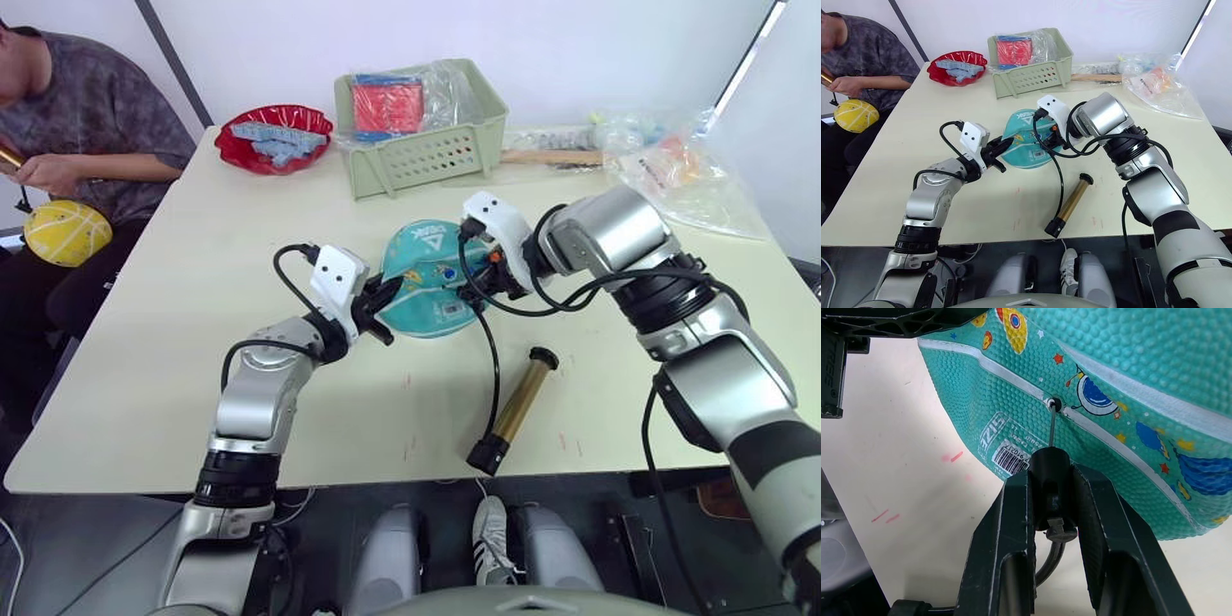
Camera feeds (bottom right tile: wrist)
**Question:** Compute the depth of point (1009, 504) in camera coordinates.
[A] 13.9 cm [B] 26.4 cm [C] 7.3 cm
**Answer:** C

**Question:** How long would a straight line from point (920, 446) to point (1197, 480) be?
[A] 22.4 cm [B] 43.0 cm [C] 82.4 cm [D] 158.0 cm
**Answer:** A

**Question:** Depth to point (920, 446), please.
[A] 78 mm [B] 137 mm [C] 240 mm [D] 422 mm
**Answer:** C

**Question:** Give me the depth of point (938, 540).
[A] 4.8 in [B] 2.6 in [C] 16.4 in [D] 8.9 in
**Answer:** D

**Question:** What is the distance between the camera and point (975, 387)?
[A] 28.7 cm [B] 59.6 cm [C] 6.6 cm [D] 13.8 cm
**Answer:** D

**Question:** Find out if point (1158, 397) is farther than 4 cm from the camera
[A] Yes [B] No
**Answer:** A

